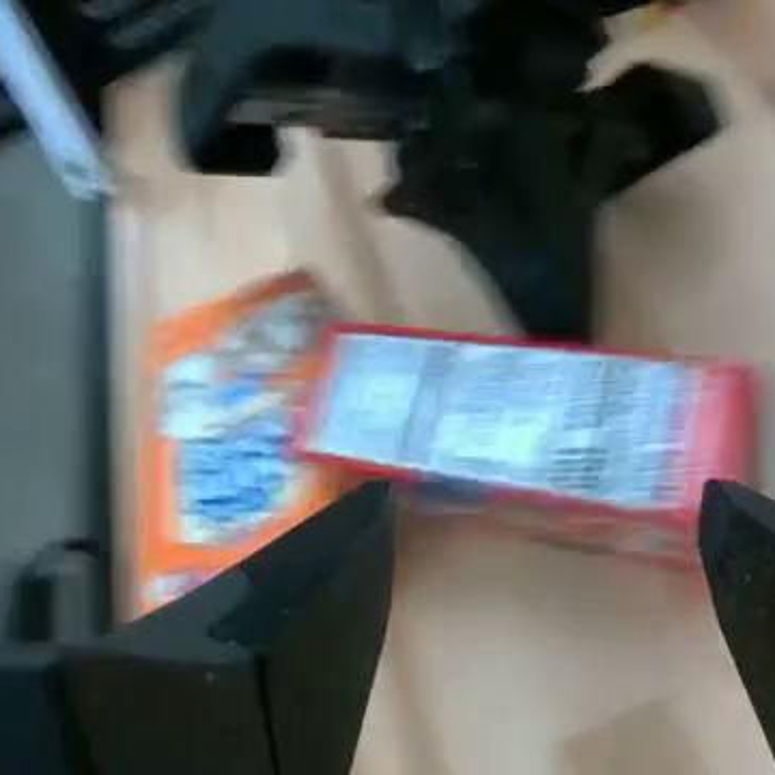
the orange box at <231, 491> offset from gripper (L/R) (centimeters; positive means right) = -9.3
the orange box at <231, 491> offset from the gripper tips along pointing direction (centimeters) = 10.3
